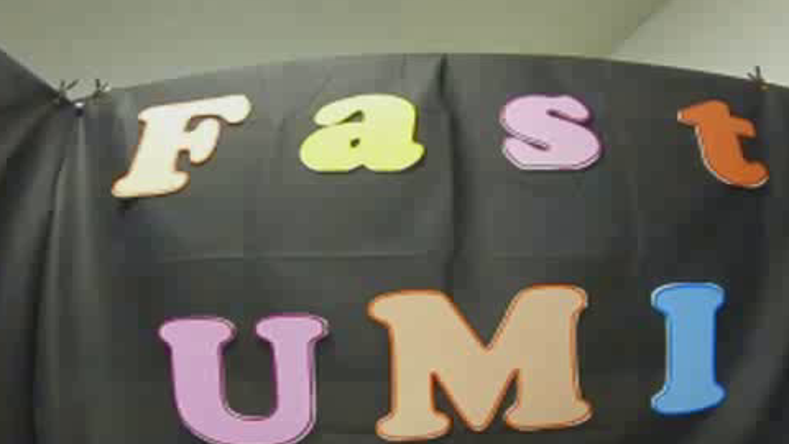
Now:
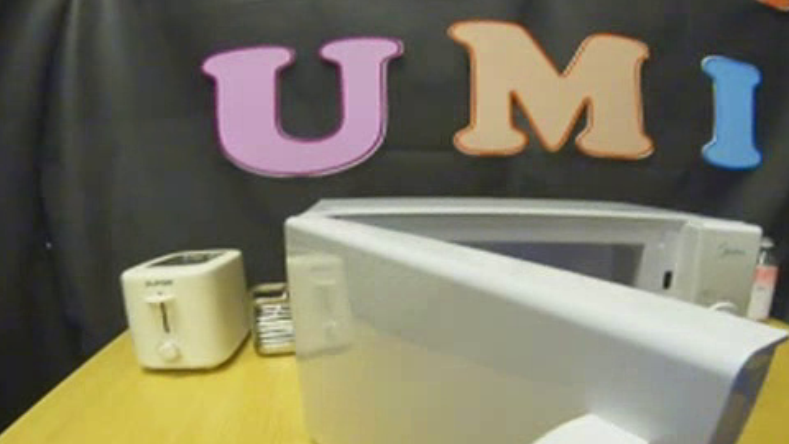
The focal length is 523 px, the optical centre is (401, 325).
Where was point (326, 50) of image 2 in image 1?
[260, 327]
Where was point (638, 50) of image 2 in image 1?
[575, 298]
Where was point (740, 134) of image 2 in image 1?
[698, 371]
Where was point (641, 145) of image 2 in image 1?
[577, 411]
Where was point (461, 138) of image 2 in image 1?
[383, 426]
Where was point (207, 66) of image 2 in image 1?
[163, 332]
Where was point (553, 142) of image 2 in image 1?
[478, 422]
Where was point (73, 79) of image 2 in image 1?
[59, 332]
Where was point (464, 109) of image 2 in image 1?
[386, 394]
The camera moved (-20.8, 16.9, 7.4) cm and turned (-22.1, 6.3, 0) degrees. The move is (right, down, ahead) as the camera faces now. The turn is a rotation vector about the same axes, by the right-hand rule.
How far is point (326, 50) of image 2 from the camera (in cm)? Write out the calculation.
Match in image 1: (260, 327)
Lens distortion: too large to triangulate
Estimated depth ≈ 69.2 cm
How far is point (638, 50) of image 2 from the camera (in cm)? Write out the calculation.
Match in image 1: (575, 298)
Lens distortion: too large to triangulate
Estimated depth ≈ 70.5 cm
